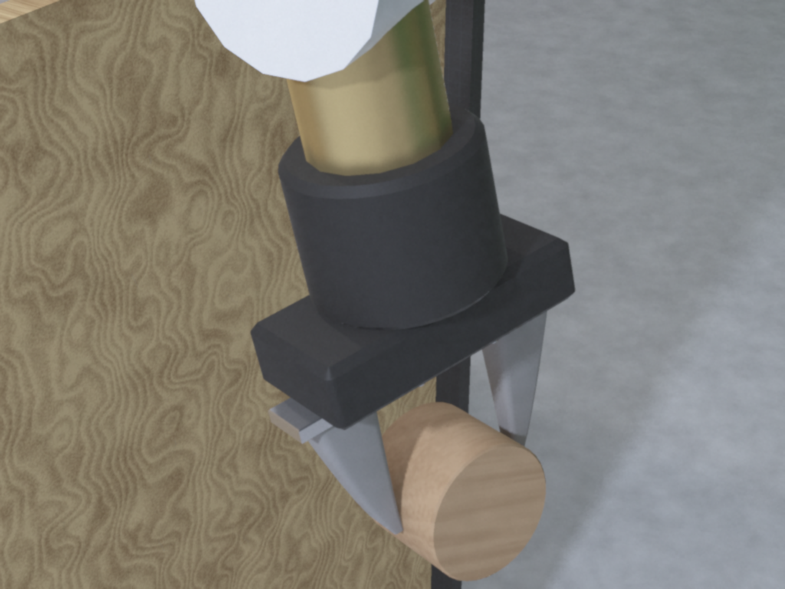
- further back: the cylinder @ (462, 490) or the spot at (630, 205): spot at (630, 205)
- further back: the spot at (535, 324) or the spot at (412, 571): spot at (412, 571)
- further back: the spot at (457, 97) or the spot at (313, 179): spot at (457, 97)
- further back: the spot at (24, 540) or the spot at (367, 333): spot at (24, 540)
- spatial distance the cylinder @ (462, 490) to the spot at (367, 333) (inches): 3
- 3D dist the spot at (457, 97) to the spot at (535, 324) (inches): 31
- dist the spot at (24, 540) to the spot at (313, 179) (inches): 17
